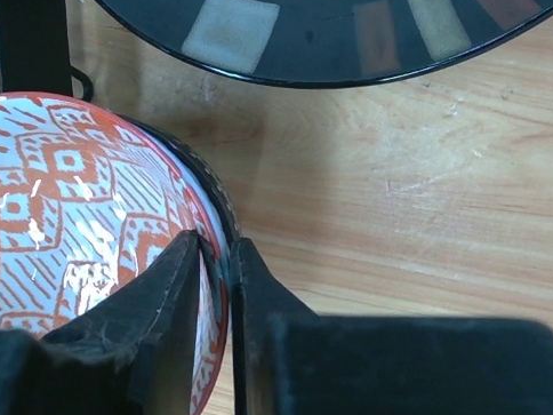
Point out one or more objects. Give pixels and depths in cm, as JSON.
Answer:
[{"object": "orange-patterned ceramic bowl", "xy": [6, 220], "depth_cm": 16.7}]

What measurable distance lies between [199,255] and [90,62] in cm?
13.9

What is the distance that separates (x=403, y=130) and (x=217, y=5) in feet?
0.32

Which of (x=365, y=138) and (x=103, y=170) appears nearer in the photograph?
(x=103, y=170)

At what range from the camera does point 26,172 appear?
0.16 meters

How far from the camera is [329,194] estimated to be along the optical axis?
22.1cm

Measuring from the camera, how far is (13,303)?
0.17m

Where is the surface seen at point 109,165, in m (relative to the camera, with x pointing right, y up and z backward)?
(-0.058, 0.015, -0.165)

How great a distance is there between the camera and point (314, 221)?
224mm

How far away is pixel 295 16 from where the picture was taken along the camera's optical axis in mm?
159

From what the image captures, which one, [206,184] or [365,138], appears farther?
[365,138]

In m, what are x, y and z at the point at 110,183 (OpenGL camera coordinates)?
(-0.059, 0.009, -0.169)

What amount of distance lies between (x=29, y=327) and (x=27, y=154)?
2.56 inches

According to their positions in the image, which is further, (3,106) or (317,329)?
(3,106)

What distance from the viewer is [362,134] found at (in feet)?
0.70

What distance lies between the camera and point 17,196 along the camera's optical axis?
16.5 cm

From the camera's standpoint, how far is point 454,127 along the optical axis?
0.686 ft

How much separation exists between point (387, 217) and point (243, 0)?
4.37 inches
